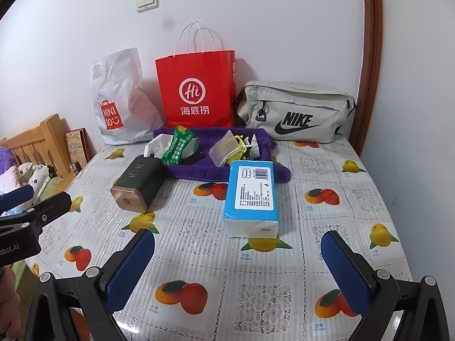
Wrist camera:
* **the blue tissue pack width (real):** 86 millimetres
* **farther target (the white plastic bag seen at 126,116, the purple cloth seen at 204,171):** the white plastic bag
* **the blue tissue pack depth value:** 308 millimetres
